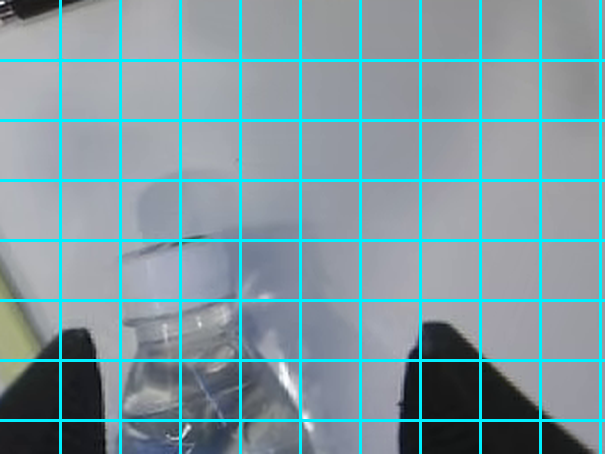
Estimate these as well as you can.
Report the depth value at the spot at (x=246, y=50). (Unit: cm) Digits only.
26.8

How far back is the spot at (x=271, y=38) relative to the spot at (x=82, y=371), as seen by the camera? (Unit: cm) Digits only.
16.4

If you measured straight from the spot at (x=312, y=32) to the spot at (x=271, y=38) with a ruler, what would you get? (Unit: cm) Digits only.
1.3

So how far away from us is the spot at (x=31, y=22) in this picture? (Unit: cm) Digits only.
27.0

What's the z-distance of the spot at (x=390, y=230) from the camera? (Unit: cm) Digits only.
27.3

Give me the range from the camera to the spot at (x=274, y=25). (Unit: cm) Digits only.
26.7

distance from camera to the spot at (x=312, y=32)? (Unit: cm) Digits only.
26.7

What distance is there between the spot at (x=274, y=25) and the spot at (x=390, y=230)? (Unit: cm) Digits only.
7.3

